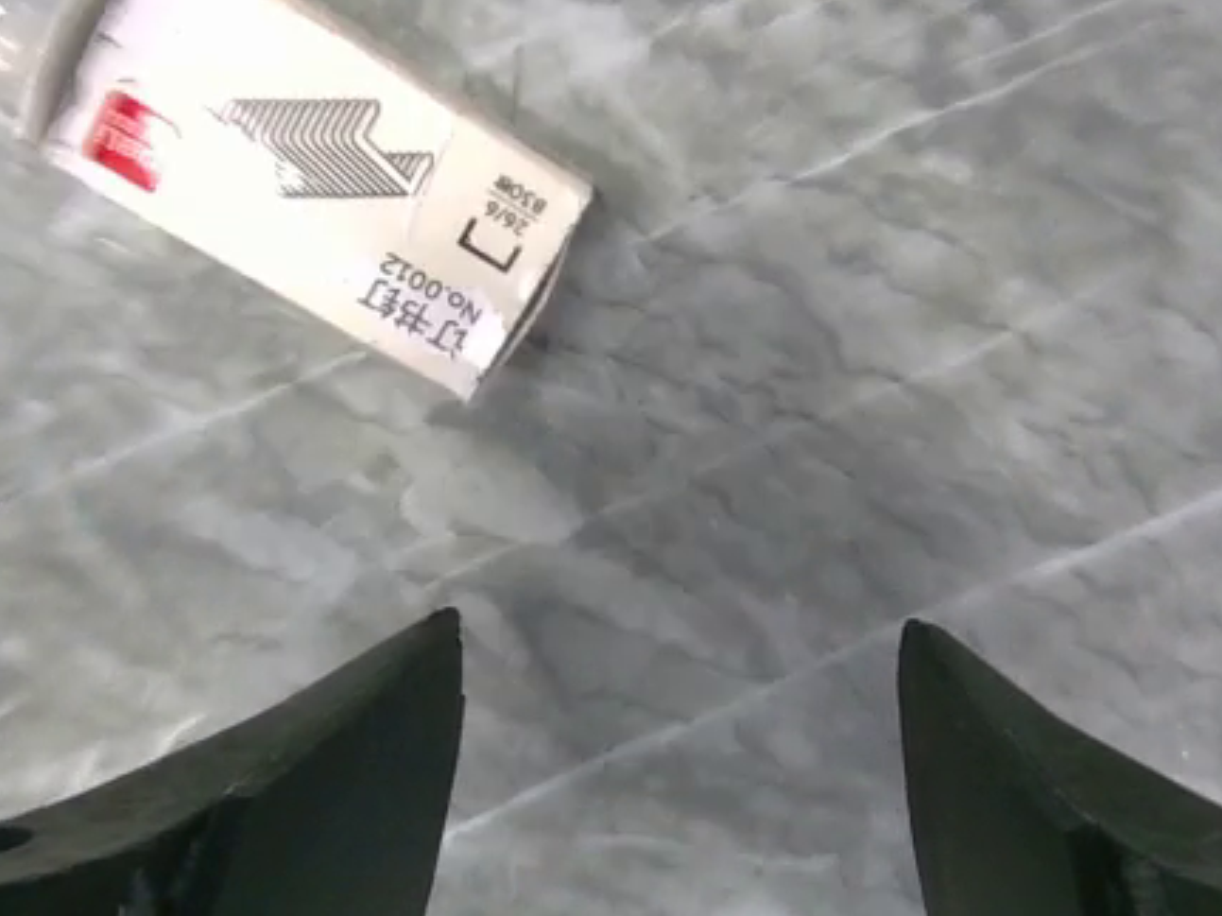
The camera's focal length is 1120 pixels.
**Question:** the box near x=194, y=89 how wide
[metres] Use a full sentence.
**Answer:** The span of the box near x=194, y=89 from edge to edge is 0.030 m.

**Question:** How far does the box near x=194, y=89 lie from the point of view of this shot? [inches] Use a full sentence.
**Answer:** The z-distance from the camera to the box near x=194, y=89 is 4.9 in.

